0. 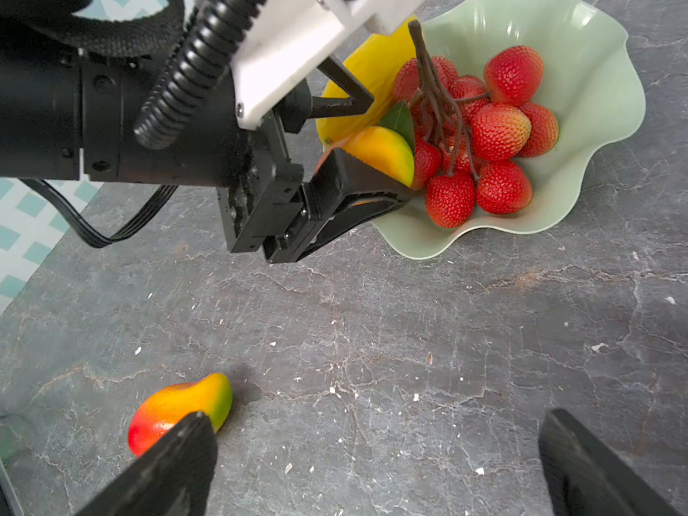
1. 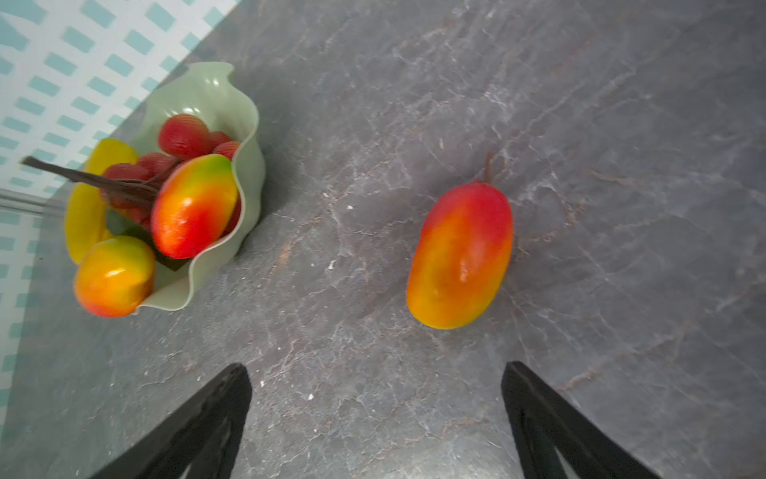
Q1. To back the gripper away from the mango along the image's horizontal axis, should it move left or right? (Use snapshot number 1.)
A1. Right.

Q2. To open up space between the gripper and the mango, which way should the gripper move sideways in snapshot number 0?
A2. Right.

